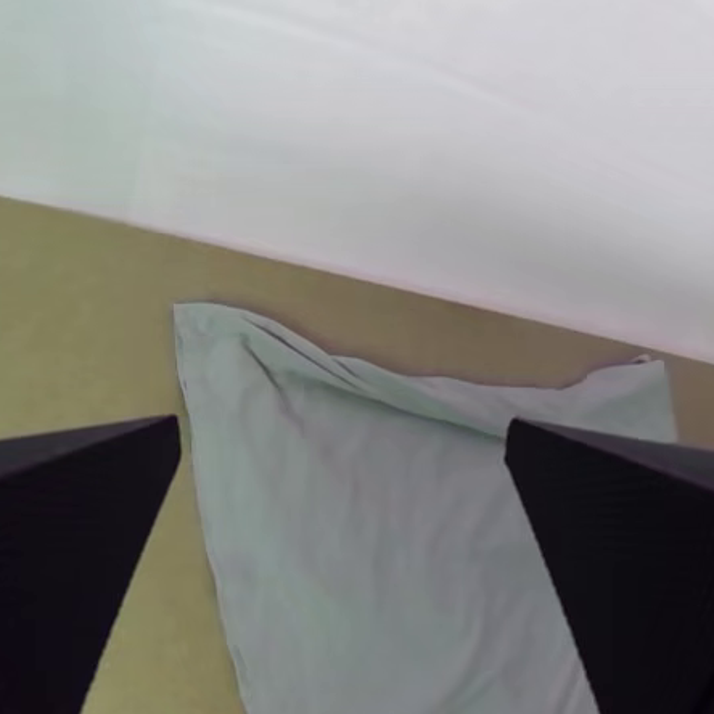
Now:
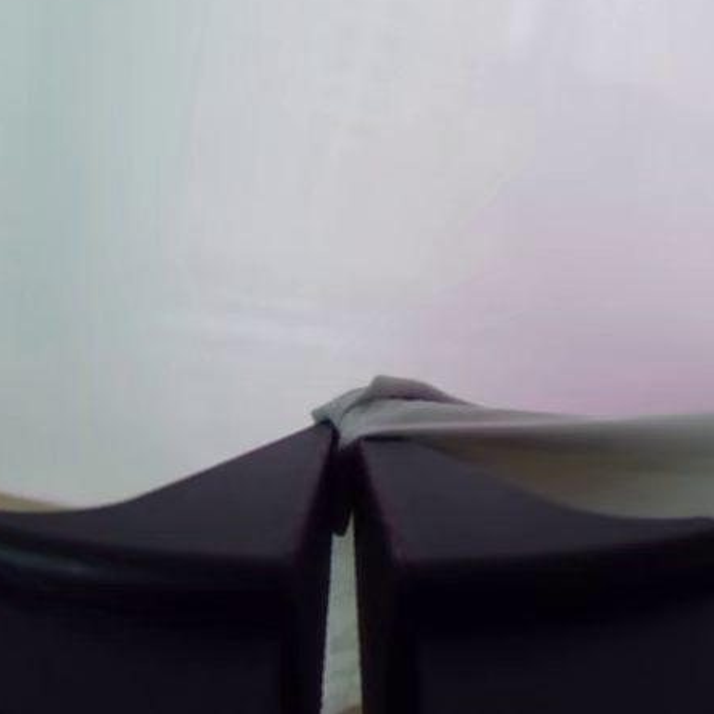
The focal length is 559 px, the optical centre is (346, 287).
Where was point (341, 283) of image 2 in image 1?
out of view
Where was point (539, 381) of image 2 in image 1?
[527, 100]
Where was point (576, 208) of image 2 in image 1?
out of view
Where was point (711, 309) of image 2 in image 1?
[709, 86]
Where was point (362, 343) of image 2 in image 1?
[350, 9]
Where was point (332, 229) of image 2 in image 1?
out of view
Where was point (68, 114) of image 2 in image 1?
out of view
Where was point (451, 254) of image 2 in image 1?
out of view
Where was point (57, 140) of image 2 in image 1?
out of view
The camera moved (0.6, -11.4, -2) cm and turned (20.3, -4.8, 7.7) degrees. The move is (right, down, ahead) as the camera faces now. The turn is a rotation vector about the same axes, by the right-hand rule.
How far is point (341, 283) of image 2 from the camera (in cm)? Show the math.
Same point in image 1: out of view, so can't triangulate
Depth ≈ 43.3 cm
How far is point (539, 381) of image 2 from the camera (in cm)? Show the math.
Same point in image 1: (527, 100)
Lens distortion: too large to triangulate
Depth ≈ 50.5 cm
